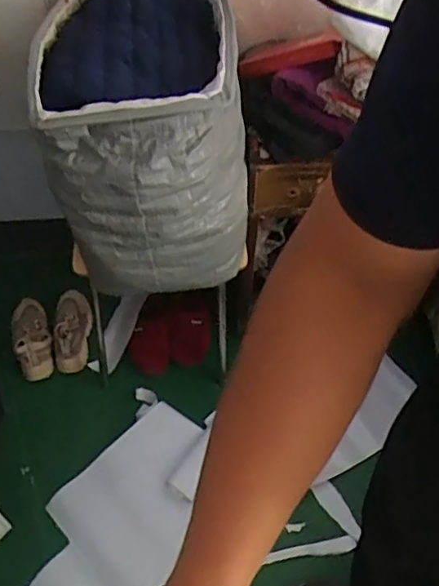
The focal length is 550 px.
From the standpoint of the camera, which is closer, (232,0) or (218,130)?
(218,130)

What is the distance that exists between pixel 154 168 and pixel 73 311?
858mm

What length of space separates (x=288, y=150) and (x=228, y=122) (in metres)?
0.17

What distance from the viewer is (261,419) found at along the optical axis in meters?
0.34

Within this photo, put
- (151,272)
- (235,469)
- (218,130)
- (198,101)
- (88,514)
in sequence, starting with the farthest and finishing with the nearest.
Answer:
1. (88,514)
2. (151,272)
3. (218,130)
4. (198,101)
5. (235,469)

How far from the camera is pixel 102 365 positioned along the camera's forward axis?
1.54 metres

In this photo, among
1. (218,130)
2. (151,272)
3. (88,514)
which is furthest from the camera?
(88,514)

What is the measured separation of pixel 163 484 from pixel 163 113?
2.898 ft

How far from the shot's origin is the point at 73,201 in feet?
3.17

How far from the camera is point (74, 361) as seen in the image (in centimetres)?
152.3

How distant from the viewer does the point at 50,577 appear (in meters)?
1.18

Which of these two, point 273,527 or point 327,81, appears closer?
point 273,527

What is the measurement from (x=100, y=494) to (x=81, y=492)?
4.8 centimetres

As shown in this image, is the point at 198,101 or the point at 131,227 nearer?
the point at 198,101

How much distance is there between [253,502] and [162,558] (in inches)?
40.08

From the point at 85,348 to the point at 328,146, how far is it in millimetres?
871

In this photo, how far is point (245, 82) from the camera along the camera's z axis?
1.11m

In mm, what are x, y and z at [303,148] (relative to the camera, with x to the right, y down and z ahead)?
(169, -290, 1121)

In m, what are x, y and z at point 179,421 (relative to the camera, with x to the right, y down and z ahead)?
(-0.105, 0.333, 1.408)

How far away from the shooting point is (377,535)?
3.301 feet

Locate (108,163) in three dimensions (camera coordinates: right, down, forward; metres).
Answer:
(-0.181, -0.209, 0.888)

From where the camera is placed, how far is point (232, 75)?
0.93 metres

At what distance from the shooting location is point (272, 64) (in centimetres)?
115.6
